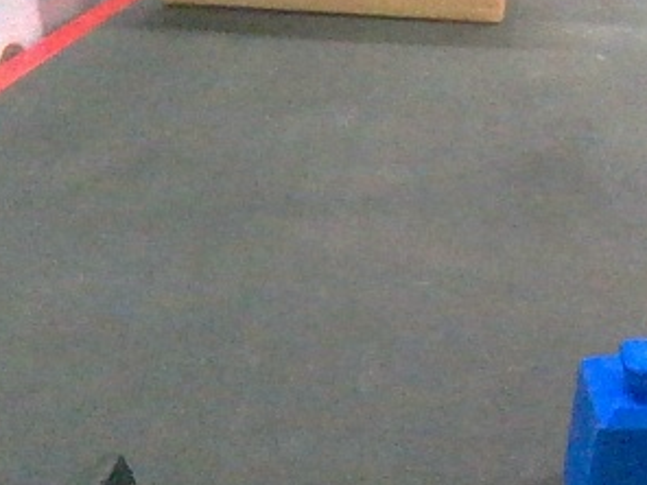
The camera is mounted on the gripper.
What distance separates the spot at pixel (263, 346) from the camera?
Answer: In camera coordinates, the spot at pixel (263, 346) has a depth of 51 centimeters.
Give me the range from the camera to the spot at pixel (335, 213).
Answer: The camera is separated from the spot at pixel (335, 213) by 67 centimeters.
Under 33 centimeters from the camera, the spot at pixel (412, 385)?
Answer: No.
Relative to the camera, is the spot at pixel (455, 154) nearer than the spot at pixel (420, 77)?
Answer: Yes.
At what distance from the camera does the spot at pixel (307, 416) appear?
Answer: The spot at pixel (307, 416) sits 45 centimeters from the camera.
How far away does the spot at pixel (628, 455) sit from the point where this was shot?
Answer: The spot at pixel (628, 455) sits 33 centimeters from the camera.
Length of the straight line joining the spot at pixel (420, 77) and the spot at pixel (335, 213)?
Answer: A straight line from the spot at pixel (420, 77) to the spot at pixel (335, 213) would be 35 centimeters long.
